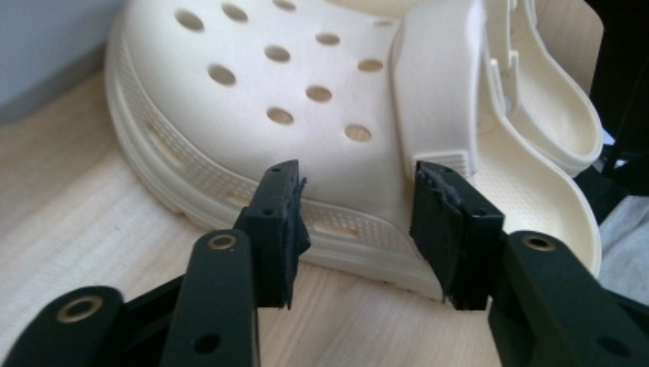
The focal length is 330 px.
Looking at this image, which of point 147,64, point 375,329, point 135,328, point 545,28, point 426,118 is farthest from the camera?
point 545,28

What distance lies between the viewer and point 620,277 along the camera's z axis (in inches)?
9.40

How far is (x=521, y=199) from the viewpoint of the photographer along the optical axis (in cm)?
16.9

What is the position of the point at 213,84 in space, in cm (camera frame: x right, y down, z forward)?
(-4.4, -4.0, 13.3)

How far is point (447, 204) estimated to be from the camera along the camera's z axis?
83mm

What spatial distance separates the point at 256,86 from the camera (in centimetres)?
14.1

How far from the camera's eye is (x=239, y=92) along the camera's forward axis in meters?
0.135

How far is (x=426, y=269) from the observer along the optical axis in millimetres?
155

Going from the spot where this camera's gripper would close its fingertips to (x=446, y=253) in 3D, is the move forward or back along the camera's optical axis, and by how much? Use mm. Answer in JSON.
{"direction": "back", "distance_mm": 28}

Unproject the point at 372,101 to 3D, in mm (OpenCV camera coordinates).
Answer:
(20, -35, 140)

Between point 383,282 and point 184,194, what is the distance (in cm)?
10.8

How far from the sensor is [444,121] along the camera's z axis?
11.4 cm

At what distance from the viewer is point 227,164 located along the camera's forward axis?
0.123m

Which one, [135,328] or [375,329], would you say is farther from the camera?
[375,329]

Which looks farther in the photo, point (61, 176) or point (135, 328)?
point (61, 176)

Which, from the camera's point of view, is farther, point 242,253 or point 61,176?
point 61,176

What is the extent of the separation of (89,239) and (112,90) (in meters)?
0.066

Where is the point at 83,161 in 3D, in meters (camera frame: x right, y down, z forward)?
(-0.106, -0.010, 0.145)

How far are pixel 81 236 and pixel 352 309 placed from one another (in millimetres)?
125

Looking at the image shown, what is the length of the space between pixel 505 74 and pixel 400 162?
96 millimetres

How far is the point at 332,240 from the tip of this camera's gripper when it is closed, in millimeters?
36

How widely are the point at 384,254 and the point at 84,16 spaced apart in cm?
18.3

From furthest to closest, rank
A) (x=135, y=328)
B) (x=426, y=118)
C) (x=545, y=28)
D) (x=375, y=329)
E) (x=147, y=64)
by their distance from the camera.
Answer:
(x=545, y=28), (x=375, y=329), (x=147, y=64), (x=426, y=118), (x=135, y=328)

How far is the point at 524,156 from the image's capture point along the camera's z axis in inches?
6.62

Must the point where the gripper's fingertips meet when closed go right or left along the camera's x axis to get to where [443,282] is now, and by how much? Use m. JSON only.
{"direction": "right", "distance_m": 0.020}

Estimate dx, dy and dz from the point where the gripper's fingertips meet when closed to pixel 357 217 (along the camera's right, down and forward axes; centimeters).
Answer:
(0.3, 1.1, 1.5)

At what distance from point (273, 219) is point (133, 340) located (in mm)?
34
